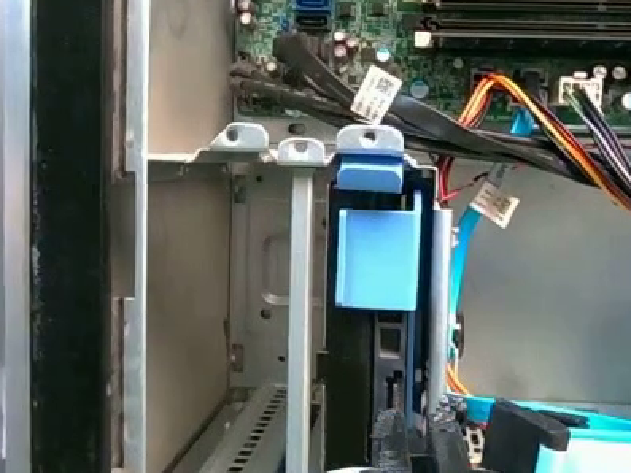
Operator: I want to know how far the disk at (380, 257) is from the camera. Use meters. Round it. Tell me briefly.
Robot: The disk at (380, 257) appears at a camera distance of 0.16 m.
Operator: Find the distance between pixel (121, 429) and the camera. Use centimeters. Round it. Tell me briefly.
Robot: The z-distance from the camera to pixel (121, 429) is 17 cm.
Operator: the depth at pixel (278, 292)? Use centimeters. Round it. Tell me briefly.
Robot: The depth of pixel (278, 292) is 33 cm.
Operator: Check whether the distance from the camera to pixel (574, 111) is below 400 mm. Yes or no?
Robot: yes
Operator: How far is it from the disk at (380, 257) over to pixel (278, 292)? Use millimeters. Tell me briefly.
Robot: The vector from the disk at (380, 257) to pixel (278, 292) has a length of 171 mm.
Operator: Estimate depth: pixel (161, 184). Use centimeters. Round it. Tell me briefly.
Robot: Pixel (161, 184) sits 24 cm from the camera.
